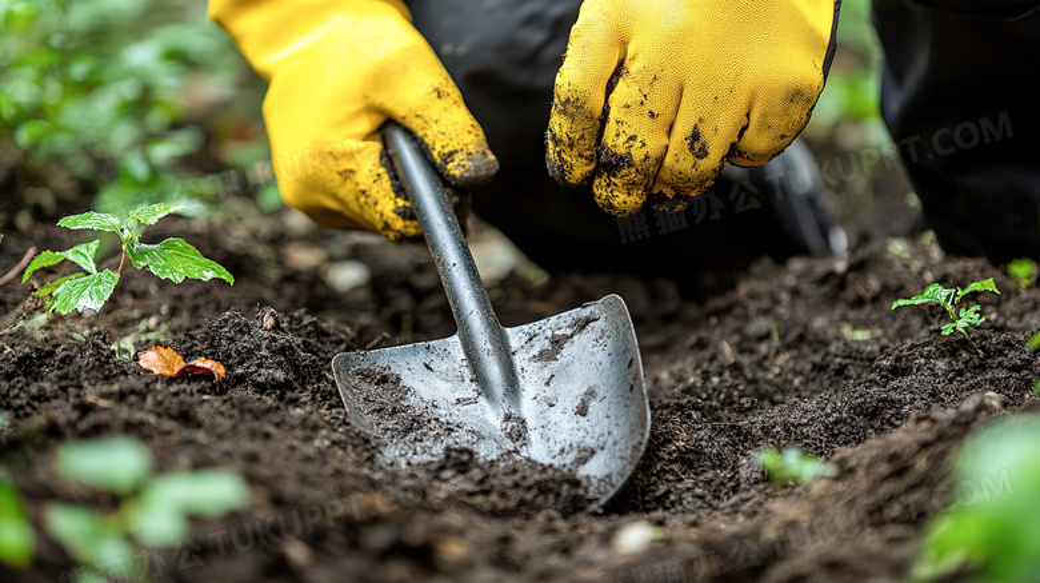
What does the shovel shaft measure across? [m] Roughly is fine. 0.02m
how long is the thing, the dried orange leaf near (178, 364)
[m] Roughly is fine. 0.04m
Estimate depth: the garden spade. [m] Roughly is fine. 0.43m
